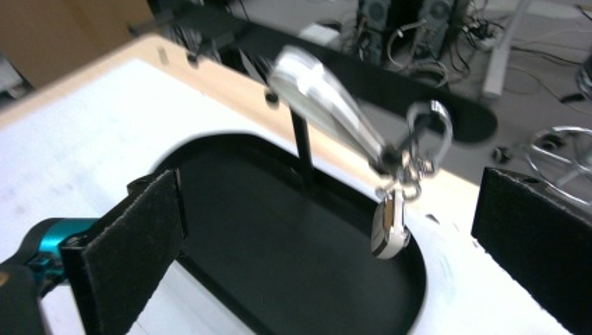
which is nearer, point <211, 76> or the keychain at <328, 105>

The keychain at <328, 105>

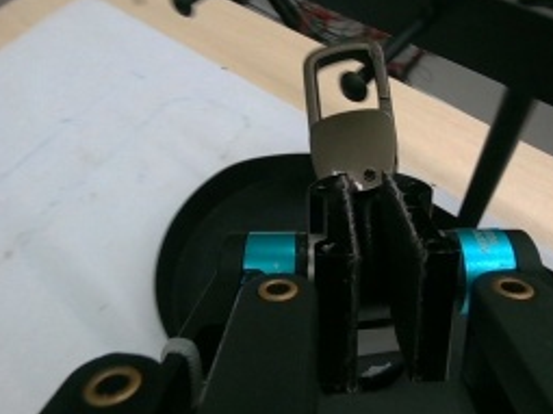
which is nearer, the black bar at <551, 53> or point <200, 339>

Point <200, 339>

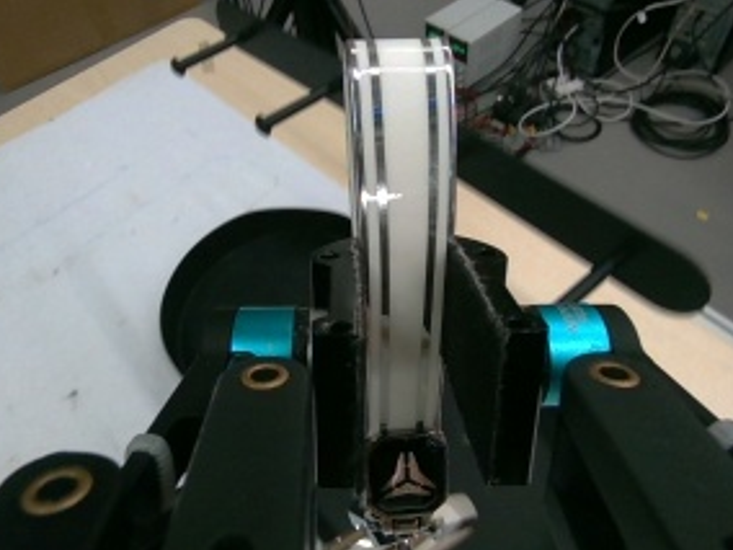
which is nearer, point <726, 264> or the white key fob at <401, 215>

The white key fob at <401, 215>

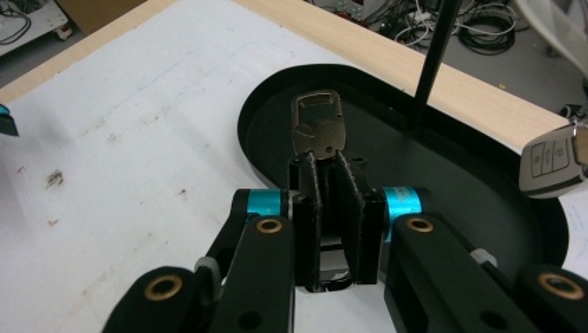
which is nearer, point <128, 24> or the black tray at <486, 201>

The black tray at <486, 201>

